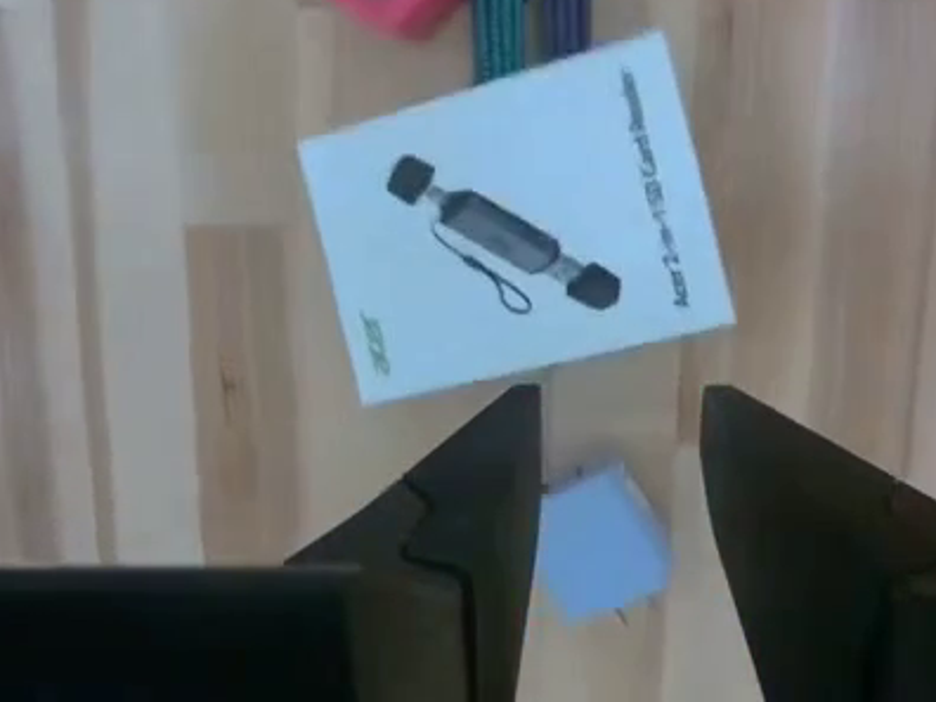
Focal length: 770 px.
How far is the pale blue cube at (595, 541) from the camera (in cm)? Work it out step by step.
Physical size ≈ 4.8 cm
Edges: (564, 470), (625, 609)
Size in the image = √((625 - 564)² + (609 - 470)²) = 152 px
Depth = focal length · physical size / size in the image = 770 · 4.8 / 152 = 24.3 cm
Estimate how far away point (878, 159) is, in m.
0.24
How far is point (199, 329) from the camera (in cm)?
27.8
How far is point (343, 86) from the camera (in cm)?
25.8
